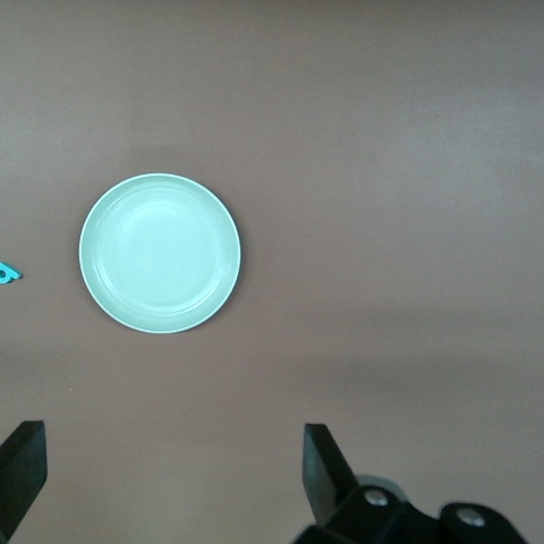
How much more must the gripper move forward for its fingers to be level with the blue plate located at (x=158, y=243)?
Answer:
About 40.4 cm.
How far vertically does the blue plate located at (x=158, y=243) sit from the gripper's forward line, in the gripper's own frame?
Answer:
Up 5.2 cm.
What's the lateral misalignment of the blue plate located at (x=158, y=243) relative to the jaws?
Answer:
Left 4.9 cm.
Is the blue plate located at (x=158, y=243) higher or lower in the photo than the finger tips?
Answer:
Higher.
